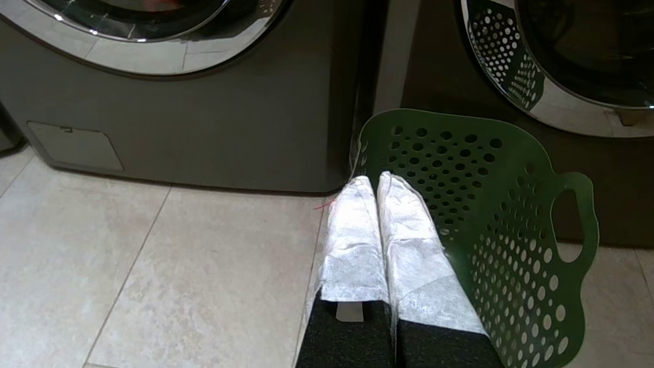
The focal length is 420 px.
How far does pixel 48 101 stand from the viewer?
31.43 inches

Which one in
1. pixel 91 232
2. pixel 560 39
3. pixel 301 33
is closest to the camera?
pixel 560 39

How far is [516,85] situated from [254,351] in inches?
23.60

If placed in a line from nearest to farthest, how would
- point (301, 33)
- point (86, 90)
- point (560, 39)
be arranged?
point (560, 39) < point (301, 33) < point (86, 90)

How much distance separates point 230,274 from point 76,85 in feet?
1.419

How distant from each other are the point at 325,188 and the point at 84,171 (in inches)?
21.57

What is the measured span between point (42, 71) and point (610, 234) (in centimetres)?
111.3

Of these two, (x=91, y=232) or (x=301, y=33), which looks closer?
(x=301, y=33)

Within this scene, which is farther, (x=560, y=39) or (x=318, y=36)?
(x=318, y=36)

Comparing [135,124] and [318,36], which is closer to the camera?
[318,36]

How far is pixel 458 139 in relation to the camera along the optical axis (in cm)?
67.3

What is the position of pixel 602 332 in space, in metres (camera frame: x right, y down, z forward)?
(0.518, 0.278, 0.759)

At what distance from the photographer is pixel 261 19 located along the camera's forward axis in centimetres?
62.8

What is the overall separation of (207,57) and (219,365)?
0.505 meters

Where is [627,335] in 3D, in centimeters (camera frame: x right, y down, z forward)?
(56.4, 28.4, 75.5)

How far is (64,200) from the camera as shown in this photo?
92.3cm

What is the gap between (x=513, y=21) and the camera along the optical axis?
1.783 feet

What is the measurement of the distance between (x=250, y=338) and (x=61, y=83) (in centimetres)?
55.5

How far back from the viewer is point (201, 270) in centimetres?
82.5

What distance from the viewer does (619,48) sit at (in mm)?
555

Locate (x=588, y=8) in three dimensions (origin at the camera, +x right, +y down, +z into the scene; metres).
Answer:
(0.327, -0.219, 0.525)

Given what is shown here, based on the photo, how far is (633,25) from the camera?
53.1 cm

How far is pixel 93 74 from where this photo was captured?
2.413ft
